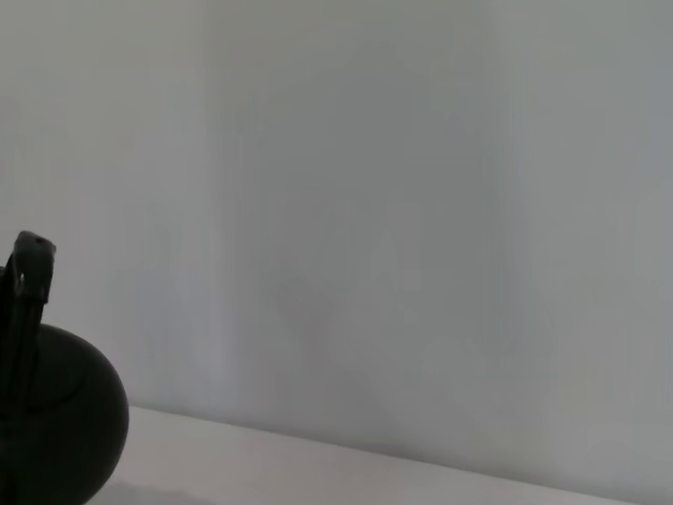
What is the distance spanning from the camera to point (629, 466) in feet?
1.422

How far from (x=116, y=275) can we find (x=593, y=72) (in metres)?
0.482

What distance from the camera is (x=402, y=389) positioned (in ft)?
1.664

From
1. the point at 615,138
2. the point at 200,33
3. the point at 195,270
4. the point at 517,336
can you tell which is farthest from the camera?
the point at 195,270

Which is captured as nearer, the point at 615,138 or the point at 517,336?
the point at 615,138

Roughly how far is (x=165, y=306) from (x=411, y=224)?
282mm

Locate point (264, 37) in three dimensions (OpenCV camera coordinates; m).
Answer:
(-0.061, -0.168, 0.497)

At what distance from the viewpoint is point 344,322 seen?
52.1 cm

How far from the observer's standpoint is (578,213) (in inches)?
16.35

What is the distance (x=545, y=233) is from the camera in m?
0.428

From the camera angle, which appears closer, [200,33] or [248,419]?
[200,33]

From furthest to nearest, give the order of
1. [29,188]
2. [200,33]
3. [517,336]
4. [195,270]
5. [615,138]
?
[29,188]
[195,270]
[200,33]
[517,336]
[615,138]

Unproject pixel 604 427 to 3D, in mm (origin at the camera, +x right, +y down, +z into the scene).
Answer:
(177, 118, 437)

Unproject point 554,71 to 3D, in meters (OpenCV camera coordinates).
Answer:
(0.132, -0.115, 0.403)

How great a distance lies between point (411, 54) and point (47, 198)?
439mm

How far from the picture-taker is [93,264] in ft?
2.186

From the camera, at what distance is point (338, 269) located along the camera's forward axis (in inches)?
20.19

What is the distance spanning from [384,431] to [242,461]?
0.122 m

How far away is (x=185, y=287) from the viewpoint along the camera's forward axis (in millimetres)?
604

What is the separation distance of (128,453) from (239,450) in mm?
104

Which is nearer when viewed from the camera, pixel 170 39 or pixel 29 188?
pixel 170 39

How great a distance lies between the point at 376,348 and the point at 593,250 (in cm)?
18.3

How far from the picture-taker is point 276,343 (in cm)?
56.3
